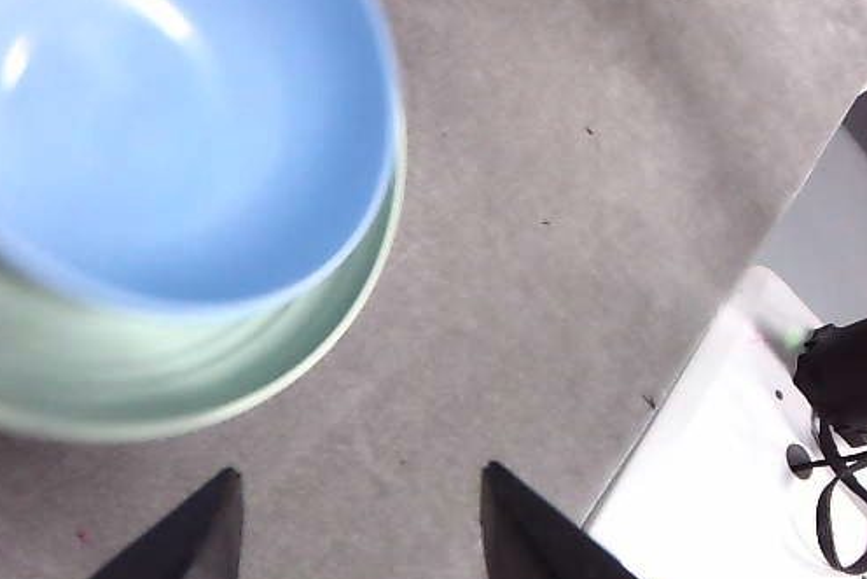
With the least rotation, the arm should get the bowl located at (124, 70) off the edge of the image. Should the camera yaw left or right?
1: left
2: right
2

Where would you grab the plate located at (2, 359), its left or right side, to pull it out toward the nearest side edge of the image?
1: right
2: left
2

